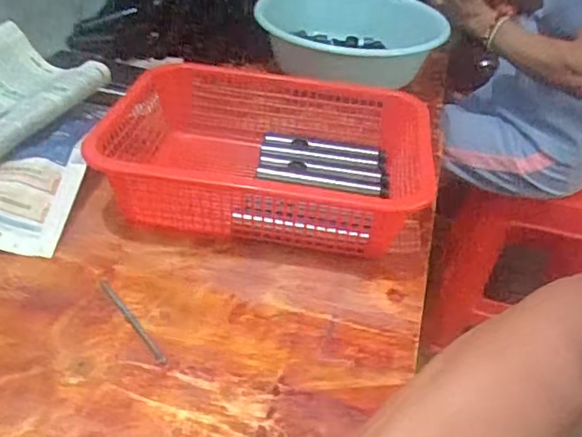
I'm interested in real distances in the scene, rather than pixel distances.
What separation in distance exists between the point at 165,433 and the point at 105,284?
0.531 feet

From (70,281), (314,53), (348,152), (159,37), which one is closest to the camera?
(70,281)

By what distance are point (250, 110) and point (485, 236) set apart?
63.3cm

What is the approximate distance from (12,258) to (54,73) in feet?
0.952

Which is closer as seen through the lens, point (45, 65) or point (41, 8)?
point (45, 65)

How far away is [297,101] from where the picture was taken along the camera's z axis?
0.698 m

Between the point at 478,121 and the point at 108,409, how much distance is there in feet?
2.692

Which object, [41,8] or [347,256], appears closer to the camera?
[347,256]

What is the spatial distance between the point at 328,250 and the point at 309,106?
210 mm

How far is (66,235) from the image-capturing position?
1.876 ft

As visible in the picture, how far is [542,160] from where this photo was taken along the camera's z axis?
3.312 feet

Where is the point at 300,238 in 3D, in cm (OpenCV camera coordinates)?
(1.0, 2.0, 57.2)

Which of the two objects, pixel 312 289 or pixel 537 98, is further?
pixel 537 98

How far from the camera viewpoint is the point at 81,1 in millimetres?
886

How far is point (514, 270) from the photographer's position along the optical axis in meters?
1.190

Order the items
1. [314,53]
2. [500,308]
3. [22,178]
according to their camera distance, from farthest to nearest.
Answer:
[500,308], [314,53], [22,178]

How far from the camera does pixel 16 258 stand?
537 millimetres

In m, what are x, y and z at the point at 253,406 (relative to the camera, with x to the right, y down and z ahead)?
(-0.028, 0.143, 0.435)

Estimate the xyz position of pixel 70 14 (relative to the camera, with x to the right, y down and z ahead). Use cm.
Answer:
(-33.7, -31.3, 87.5)

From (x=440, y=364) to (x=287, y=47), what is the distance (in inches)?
22.38

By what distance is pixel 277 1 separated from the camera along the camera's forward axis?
1.014 meters

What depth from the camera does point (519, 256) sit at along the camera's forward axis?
46.05 inches

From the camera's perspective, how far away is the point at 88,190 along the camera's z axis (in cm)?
60.1
